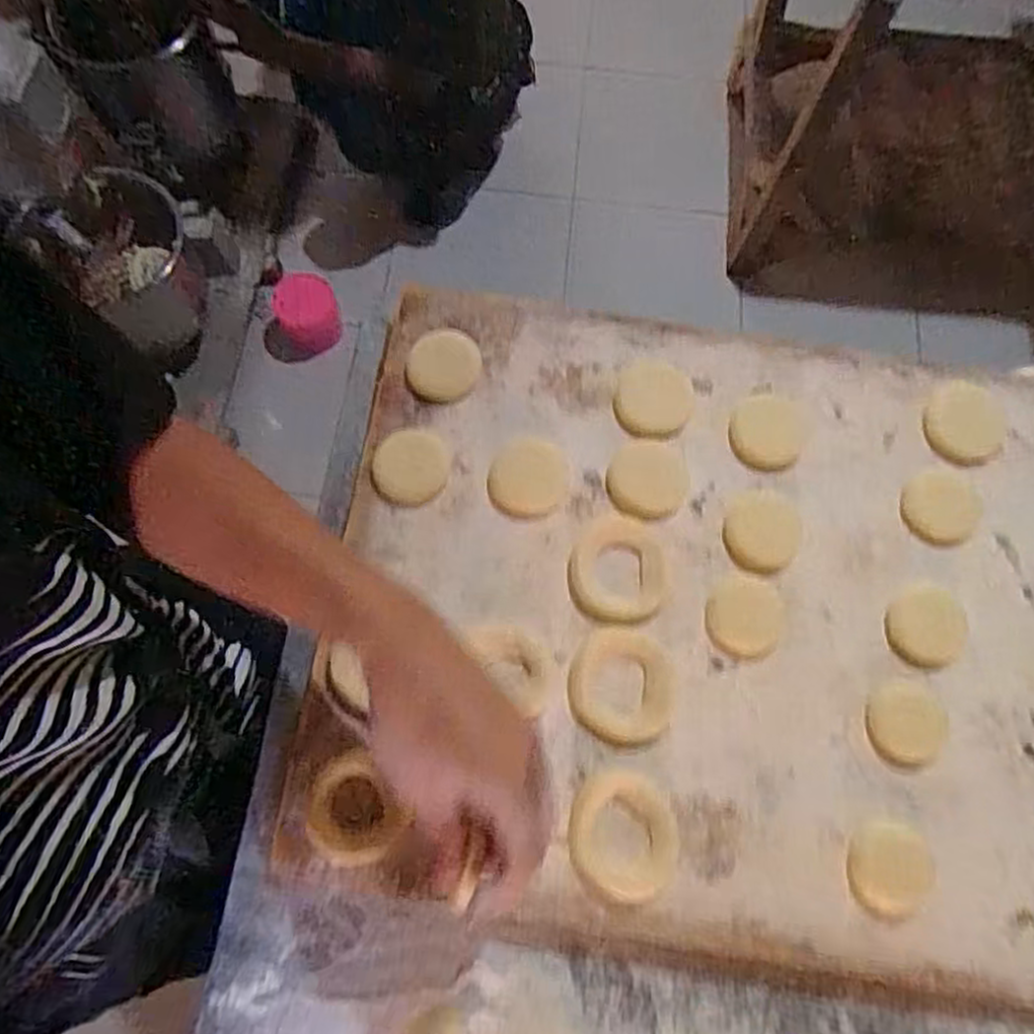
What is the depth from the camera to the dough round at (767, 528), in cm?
51.1
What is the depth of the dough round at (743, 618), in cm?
49.1
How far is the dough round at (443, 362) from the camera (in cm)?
53.4
